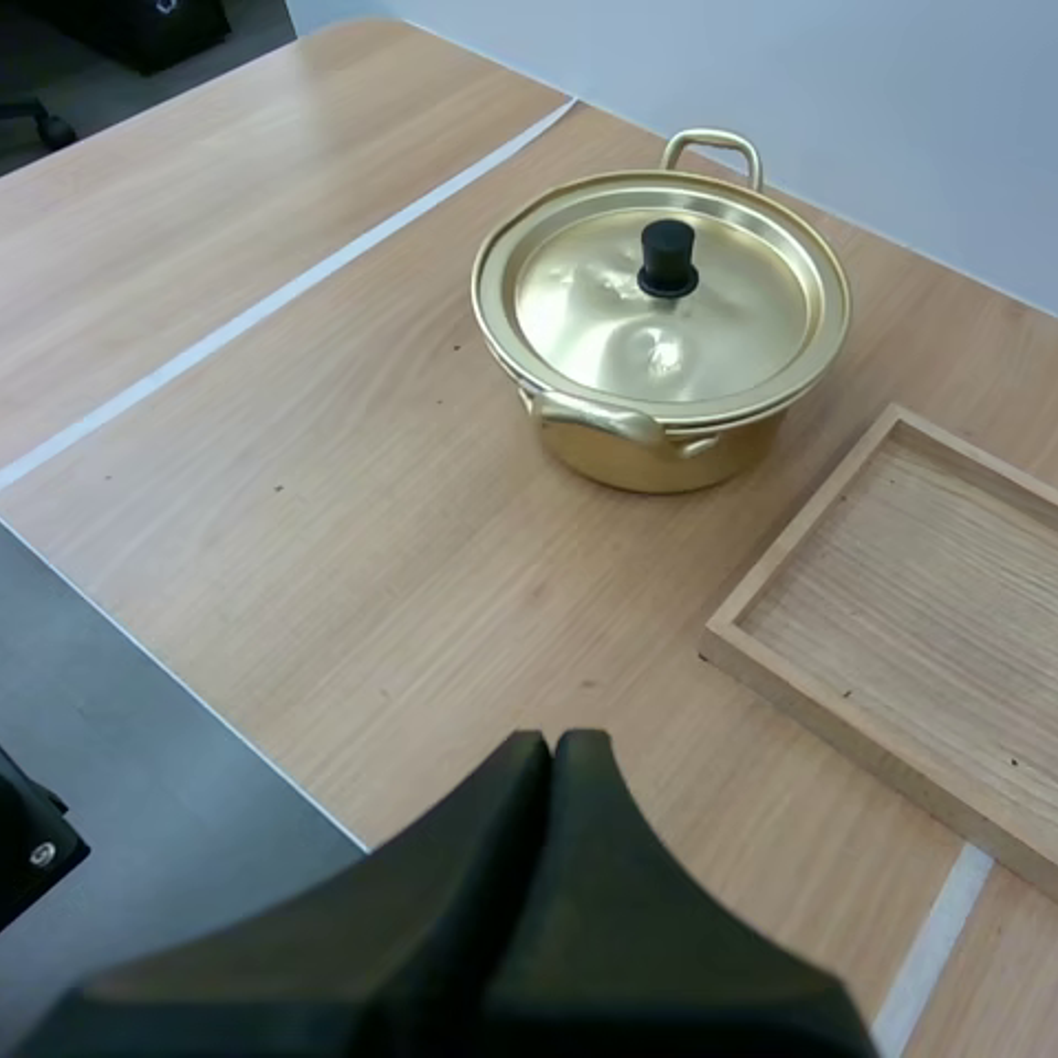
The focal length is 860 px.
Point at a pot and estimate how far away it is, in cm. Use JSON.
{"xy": [660, 329], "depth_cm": 36.7}
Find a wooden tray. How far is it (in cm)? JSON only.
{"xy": [1048, 662], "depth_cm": 35.8}
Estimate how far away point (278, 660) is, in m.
0.354
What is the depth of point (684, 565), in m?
0.390
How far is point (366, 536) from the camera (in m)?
0.391
